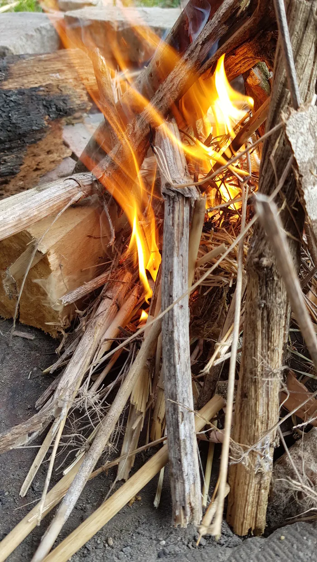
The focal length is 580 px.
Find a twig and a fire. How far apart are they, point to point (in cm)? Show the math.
Twig: at (229, 381), depth ≈ 37.5 cm
Fire: at (190, 116), depth ≈ 53.3 cm
Difference in the image plane ≈ 21.5 cm
Depth difference = 53.3 - 37.5 = 15.8 cm
Straight-line distance = √(difference in the image plane² + depth difference²) = √(21.5² + 15.8²) = 26.7 cm
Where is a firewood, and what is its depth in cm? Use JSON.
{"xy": [177, 329], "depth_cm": 42.6}
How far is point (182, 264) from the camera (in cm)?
43.3
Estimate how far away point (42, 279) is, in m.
0.56
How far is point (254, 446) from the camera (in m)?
0.43
